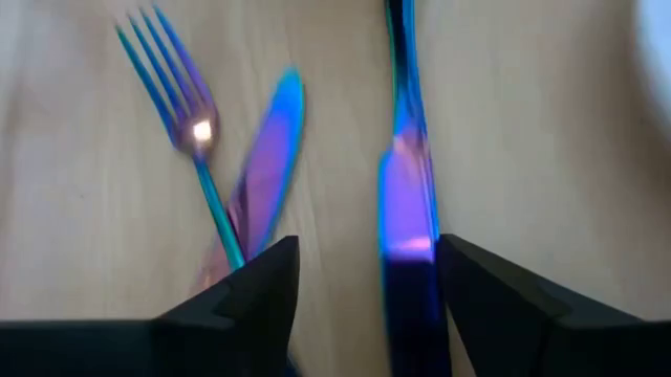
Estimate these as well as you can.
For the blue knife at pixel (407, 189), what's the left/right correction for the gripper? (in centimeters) 1.5 right
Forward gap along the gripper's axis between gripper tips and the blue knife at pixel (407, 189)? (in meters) 0.021
